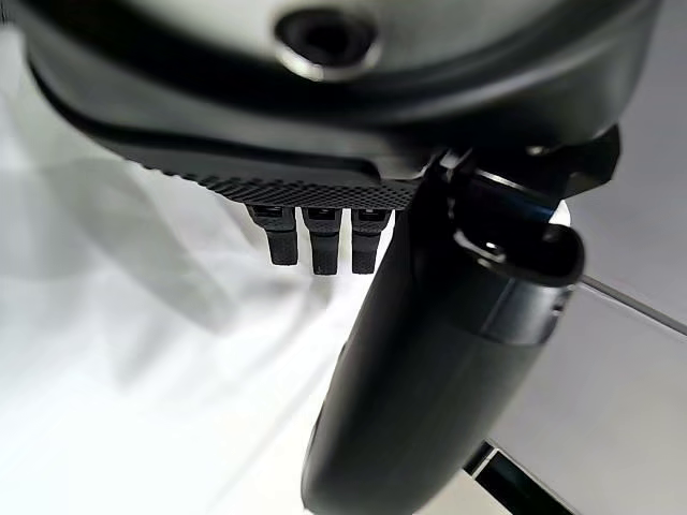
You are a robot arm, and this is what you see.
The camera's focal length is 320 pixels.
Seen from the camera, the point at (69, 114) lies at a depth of 54 millimeters.
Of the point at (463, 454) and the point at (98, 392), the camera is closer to the point at (463, 454).
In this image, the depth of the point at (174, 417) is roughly 185 millimeters.
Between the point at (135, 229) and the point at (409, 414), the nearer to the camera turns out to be the point at (409, 414).
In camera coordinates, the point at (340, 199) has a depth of 93 millimeters.
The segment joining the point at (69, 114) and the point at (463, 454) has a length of 99 millimeters.
